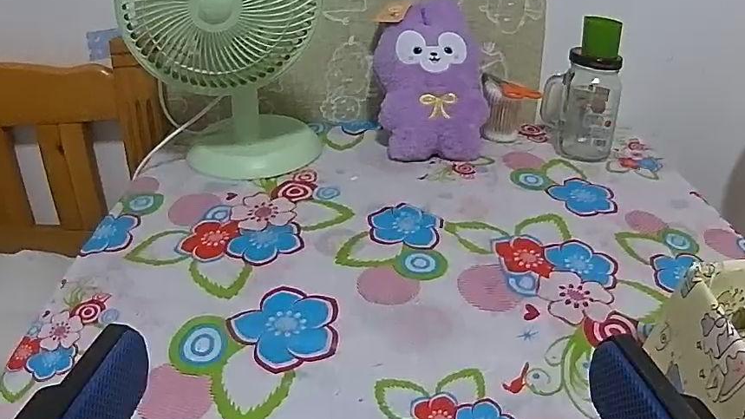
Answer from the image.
**Question:** To set a sponge in the same half of the image as the part of the pale yellow cartoon-print fabric basket at x=695, y=343, should the robot put it in the left or right half?
**Answer:** right

**Question:** To swap the green lid at x=598, y=30 and the purple plush toy at x=434, y=108, which way should someone at the camera slide the purple plush toy at x=434, y=108, left or right?
**Answer:** right

**Question:** If I crop a thin strip at a time from the right side, which of the green lid at x=598, y=30 or the purple plush toy at x=434, y=108 stays in the picture longer?
**Answer:** the purple plush toy

